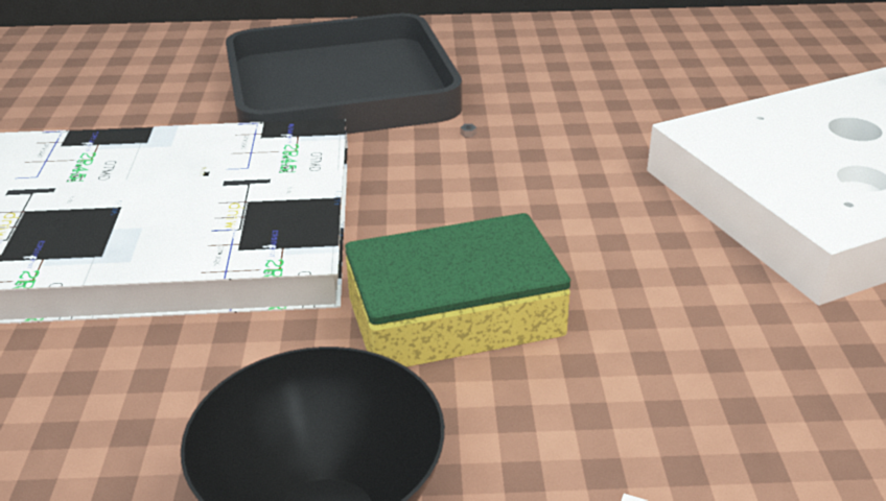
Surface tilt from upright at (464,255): 90°
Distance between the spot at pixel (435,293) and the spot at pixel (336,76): 31 cm
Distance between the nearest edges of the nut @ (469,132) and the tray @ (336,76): 2 cm
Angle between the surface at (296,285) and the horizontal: 90°
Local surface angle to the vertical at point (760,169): 90°
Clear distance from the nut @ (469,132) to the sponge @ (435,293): 15 cm
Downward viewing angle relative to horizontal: 35°
